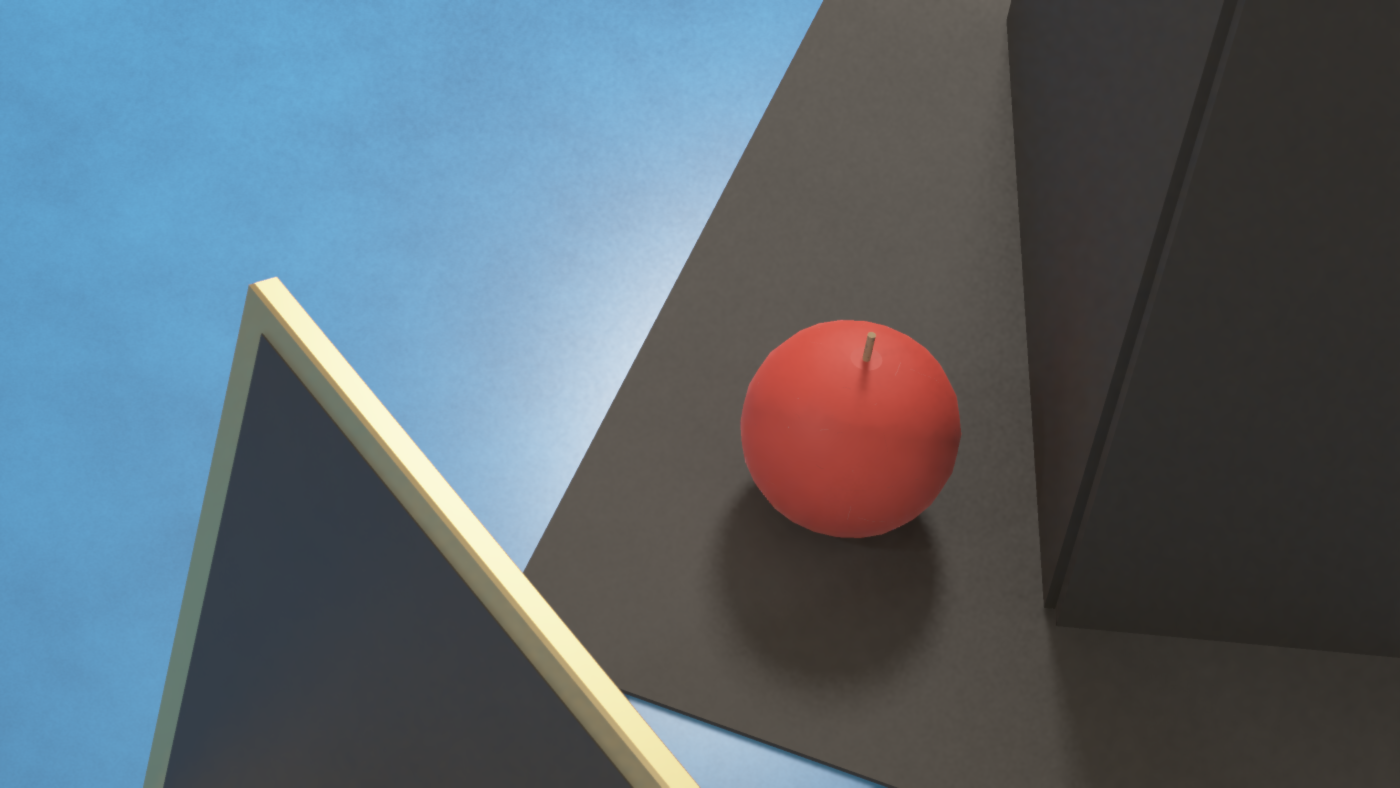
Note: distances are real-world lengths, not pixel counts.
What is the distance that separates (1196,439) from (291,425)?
0.295m

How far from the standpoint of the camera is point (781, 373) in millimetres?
1106

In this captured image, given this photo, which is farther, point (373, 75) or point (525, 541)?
point (373, 75)

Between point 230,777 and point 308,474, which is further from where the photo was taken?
point 230,777

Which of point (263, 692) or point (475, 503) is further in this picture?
point (475, 503)

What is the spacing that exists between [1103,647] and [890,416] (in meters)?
0.098

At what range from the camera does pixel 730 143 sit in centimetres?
125.3

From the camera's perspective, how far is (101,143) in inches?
47.84

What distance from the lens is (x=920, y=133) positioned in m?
1.266

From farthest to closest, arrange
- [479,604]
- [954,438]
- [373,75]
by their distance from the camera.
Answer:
[373,75] → [954,438] → [479,604]

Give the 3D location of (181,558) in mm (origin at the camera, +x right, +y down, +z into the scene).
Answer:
(-153, 49, 1098)

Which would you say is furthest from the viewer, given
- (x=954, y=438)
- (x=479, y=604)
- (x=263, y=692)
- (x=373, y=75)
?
(x=373, y=75)

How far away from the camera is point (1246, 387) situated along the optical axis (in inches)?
41.11

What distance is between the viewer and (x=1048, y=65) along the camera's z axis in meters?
1.213

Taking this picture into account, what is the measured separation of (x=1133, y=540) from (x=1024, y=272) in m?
0.155

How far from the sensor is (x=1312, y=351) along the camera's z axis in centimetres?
103.3

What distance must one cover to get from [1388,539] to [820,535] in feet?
0.561

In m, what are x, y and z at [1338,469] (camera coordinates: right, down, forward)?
(0.184, 0.022, 1.068)

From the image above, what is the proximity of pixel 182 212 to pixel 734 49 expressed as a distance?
208 mm

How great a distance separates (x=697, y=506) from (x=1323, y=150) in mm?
248

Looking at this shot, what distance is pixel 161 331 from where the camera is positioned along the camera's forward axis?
45.69 inches

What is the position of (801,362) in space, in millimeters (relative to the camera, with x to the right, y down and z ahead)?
(30, -9, 1104)

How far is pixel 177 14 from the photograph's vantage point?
1263 millimetres
